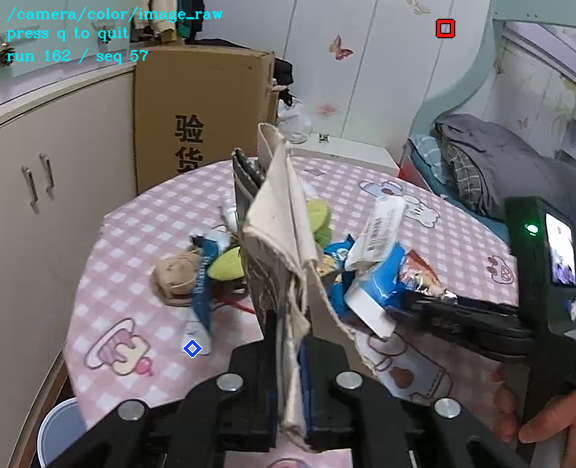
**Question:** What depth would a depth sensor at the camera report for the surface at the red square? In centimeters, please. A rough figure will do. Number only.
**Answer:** 129

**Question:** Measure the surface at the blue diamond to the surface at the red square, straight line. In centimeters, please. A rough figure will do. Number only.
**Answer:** 185

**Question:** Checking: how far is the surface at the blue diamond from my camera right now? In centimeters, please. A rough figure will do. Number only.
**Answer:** 22

